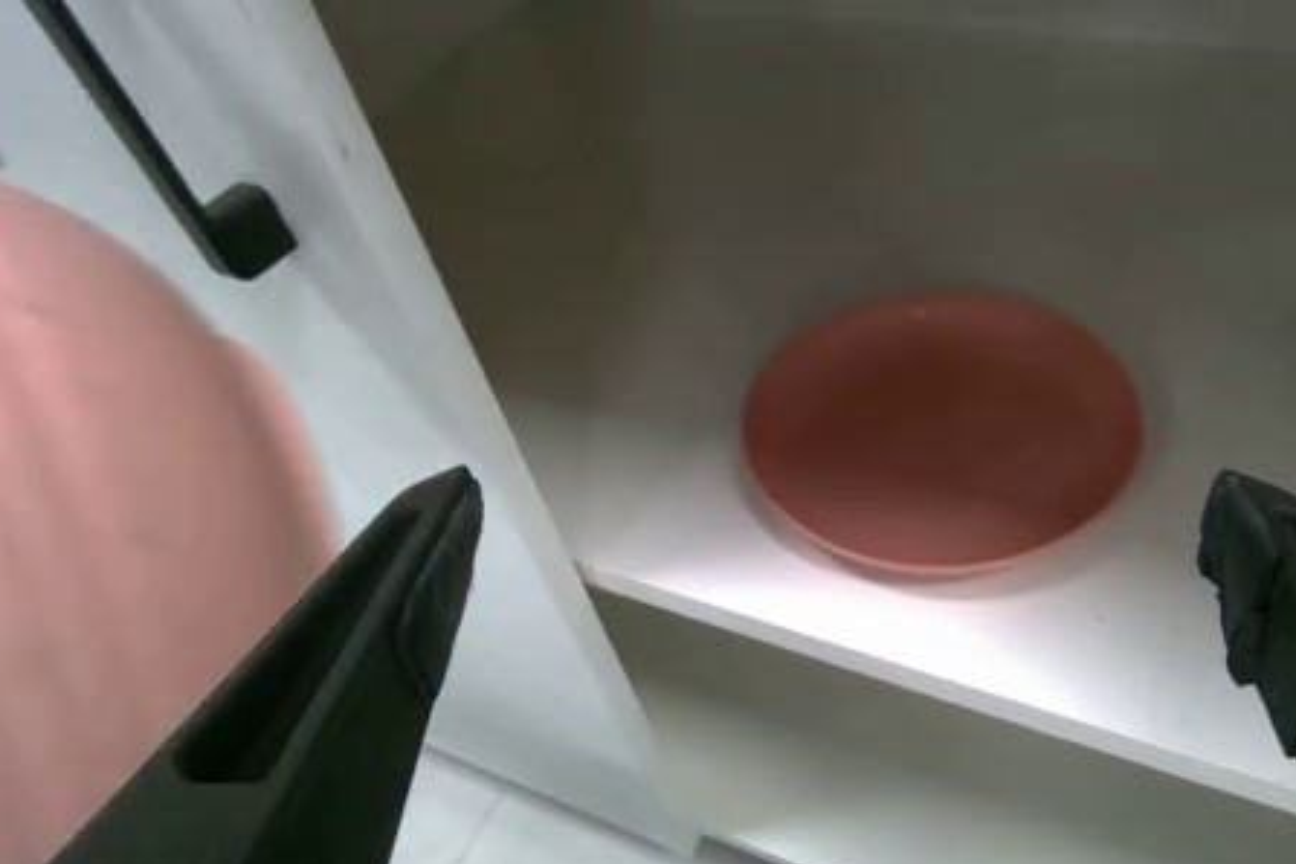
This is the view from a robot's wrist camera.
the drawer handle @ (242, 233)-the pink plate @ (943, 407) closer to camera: the drawer handle
